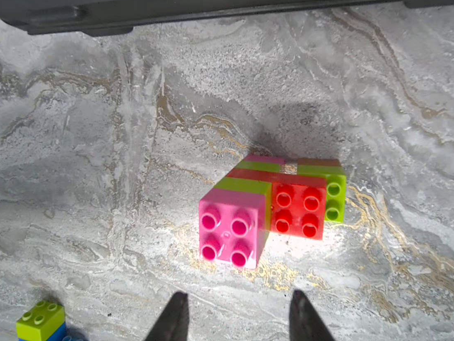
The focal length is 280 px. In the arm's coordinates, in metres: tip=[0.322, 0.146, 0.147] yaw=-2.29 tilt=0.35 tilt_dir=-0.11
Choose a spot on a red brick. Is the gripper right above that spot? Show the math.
Red brick: at (297, 209)
Spot straight below the gripper: (259, 244)
Gap right in the picture ~ 0.017 m
Gap up in the picture ~ 0.005 m
Picture right, in the arm's axes = (cos(yaw), sin(yaw)) = (cos(-2.29), sin(-2.29)) = (-0.659, -0.752)
Picture up, in the arm's axes = (-sin(yaw), cos(yaw)) = (0.752, -0.659)
Move = gap right * picture right + gap up * picture up = 0.017 * (-0.659, -0.752) + 0.005 * (0.752, -0.659) = (-0.007, -0.016) m
Goal = tip + move = (0.322, 0.146) + (-0.007, -0.016) = (0.315, 0.130) m
Length of the move = sqrt((-0.007)**2 + (-0.016)**2) = 0.017 m
Lined up (within 0.02 m)? 0.017 < 0.02, so yes
